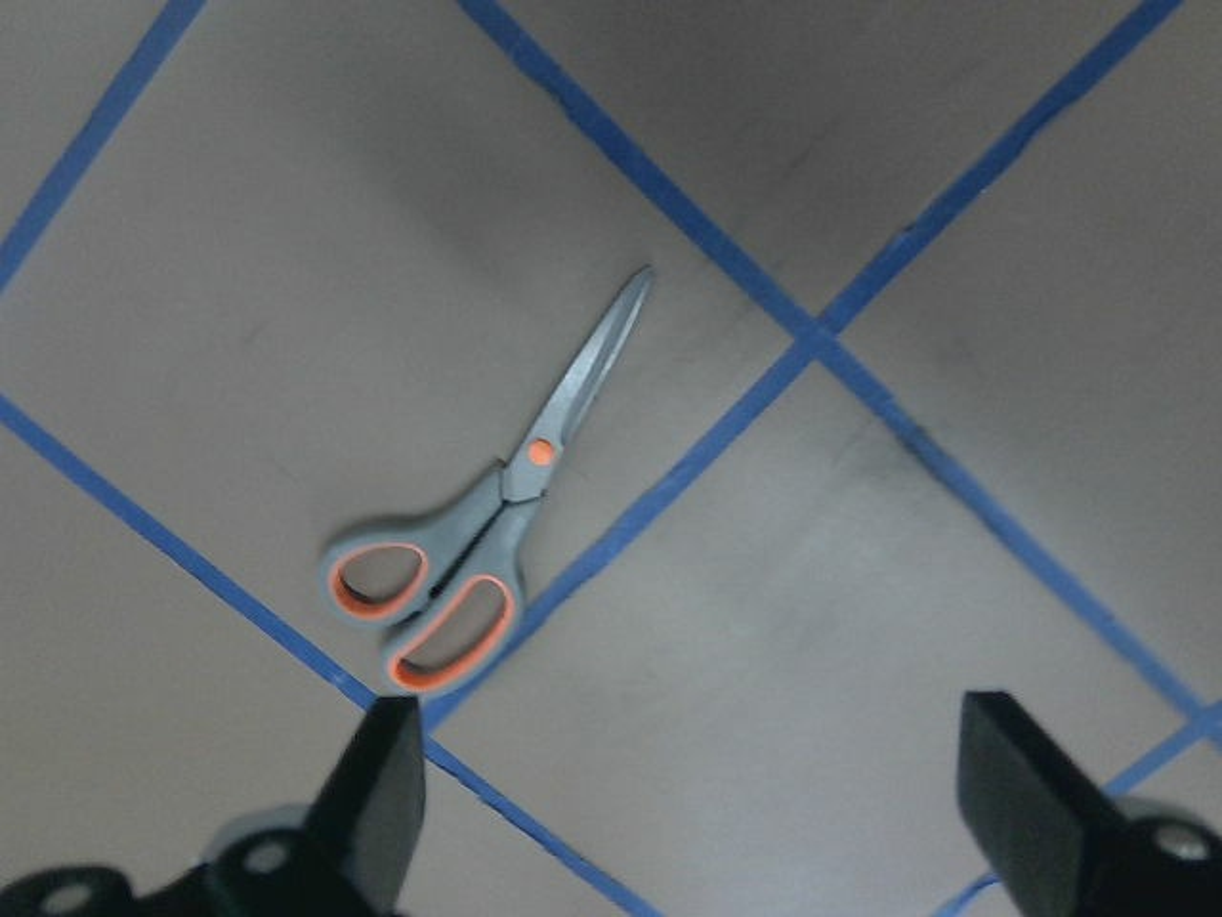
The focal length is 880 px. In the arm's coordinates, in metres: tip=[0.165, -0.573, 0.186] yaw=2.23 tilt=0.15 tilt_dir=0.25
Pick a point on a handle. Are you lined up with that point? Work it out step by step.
Handle: pixel (489, 568)
Going straight down, the gripper lands at: (677, 495)
Error right in the image ≈ -0.072 m
Error up in the image ≈ -0.025 m
Image right, in the arm's axes = (cos(yaw), sin(yaw)) = (cos(2.23), sin(2.23)) = (-0.612, 0.790)
Image up, in the arm's axes = (-sin(yaw), cos(yaw)) = (-0.790, -0.612)
Move = error right * image right + error up * image up = -0.072 * (-0.612, 0.790) + (-0.025) * (-0.790, -0.612) = (0.064, -0.042) m
New position = tip + move = (0.165, -0.573) + (0.064, -0.042) = (0.229, -0.615) m
Distance to move = sqrt(0.064^2 + (-0.042)^2) = 0.077 m
Lined up (within 0.02 m)? 0.077 >= 0.02, so no
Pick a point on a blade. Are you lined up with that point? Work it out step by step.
Blade: pixel (531, 467)
Going straight down, the gripper lands at: (677, 495)
Error right in the image ≈ -0.054 m
Error up in the image ≈ 0.014 m
Image right, in the arm's axes = (cos(yaw), sin(yaw)) = (cos(2.23), sin(2.23)) = (-0.612, 0.790)
Image up, in the arm's axes = (-sin(yaw), cos(yaw)) = (-0.790, -0.612)
Move = error right * image right + error up * image up = -0.054 * (-0.612, 0.790) + 0.014 * (-0.790, -0.612) = (0.022, -0.051) m
New position = tip + move = (0.165, -0.573) + (0.022, -0.051) = (0.187, -0.624) m
Distance to move = sqrt(0.022^2 + (-0.051)^2) = 0.056 m
Lined up (within 0.02 m)? 0.056 >= 0.02, so no
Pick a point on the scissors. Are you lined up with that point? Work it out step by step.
Scissors: pixel (434, 581)
Going straight down, the gripper lands at: (677, 495)
Error right in the image ≈ -0.093 m
Error up in the image ≈ -0.032 m
Image right, in the arm's axes = (cos(yaw), sin(yaw)) = (cos(2.23), sin(2.23)) = (-0.612, 0.790)
Image up, in the arm's axes = (-sin(yaw), cos(yaw)) = (-0.790, -0.612)
Move = error right * image right + error up * image up = -0.093 * (-0.612, 0.790) + (-0.032) * (-0.790, -0.612) = (0.082, -0.054) m
New position = tip + move = (0.165, -0.573) + (0.082, -0.054) = (0.247, -0.627) m
Distance to move = sqrt(0.082^2 + (-0.054)^2) = 0.098 m
Lined up (within 0.02 m)? 0.098 >= 0.02, so no
